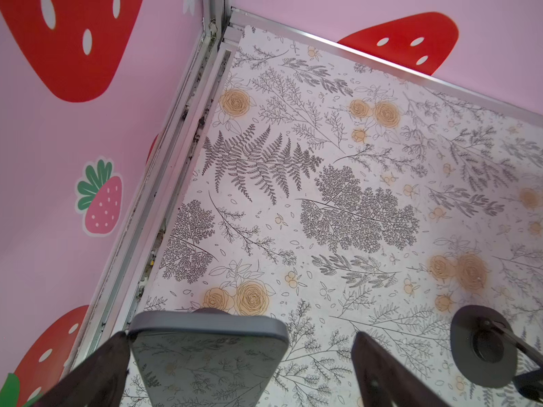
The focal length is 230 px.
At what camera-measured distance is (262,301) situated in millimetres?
259

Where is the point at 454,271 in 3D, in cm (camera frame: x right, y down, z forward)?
(22.7, 8.1, 31.6)

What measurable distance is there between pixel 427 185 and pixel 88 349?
481 millimetres

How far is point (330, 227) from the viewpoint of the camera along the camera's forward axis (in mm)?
297

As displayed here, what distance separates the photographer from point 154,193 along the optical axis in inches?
11.42

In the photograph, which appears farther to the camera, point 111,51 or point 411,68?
point 411,68

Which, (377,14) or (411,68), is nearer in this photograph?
(377,14)

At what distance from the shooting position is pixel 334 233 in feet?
0.972

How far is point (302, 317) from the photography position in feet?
0.867

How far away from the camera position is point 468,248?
1.076 feet

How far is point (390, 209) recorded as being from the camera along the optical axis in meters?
0.320

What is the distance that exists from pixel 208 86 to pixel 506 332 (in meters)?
0.458

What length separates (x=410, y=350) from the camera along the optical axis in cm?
28.1

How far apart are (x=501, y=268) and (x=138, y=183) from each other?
48.8cm

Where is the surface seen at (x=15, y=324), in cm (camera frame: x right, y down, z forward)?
(-20.4, 8.9, 15.3)

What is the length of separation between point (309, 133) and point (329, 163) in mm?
47

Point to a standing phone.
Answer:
(208, 363)

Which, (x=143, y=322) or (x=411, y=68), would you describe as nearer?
(x=143, y=322)
